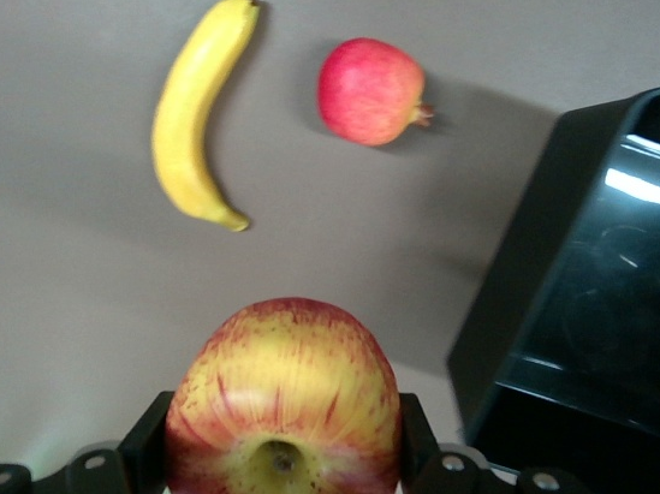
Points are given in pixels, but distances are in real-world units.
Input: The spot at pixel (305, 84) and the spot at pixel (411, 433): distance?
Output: 32.3 cm
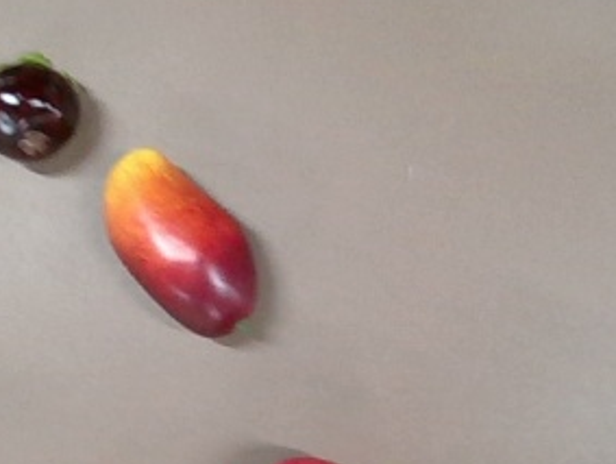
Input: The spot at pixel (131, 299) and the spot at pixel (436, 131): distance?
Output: 21.6 cm
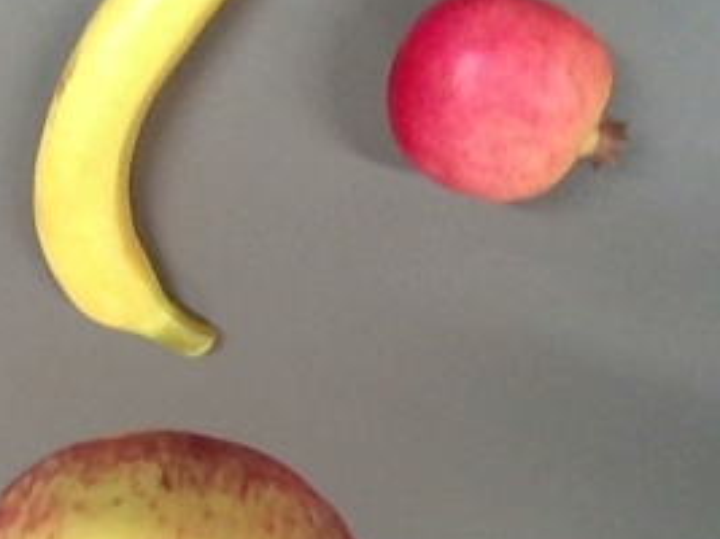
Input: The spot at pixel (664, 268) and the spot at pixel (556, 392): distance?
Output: 6.8 cm
